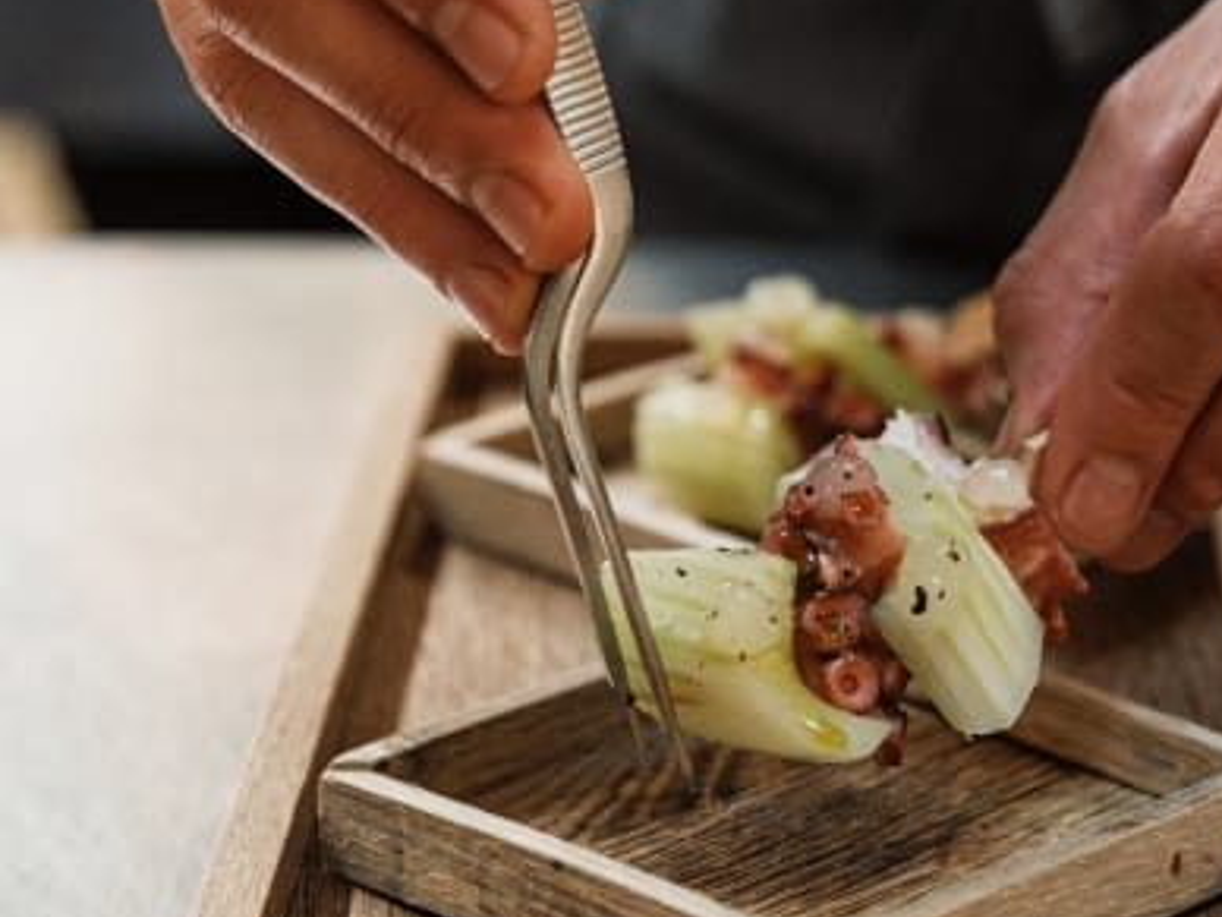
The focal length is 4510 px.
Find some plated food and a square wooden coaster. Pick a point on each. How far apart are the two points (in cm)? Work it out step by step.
Plated food: at (861, 600), depth ≈ 67.8 cm
Square wooden coaster: at (810, 855), depth ≈ 65.4 cm
Offset across the image ≈ 3.7 cm
Depth offset = 67.8 - 65.4 = 2.4 cm
Straight-line distance = sqrt(offset across the image^2 + depth offset^2) = sqrt(3.7^2 + 2.4^2) = 4.4 cm
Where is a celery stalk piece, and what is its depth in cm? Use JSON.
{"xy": [952, 600], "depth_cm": 67.5}
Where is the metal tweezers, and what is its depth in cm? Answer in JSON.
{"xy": [596, 159], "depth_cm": 64.8}
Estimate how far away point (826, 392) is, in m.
0.803
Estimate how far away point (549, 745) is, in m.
0.681
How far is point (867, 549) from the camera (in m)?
0.680
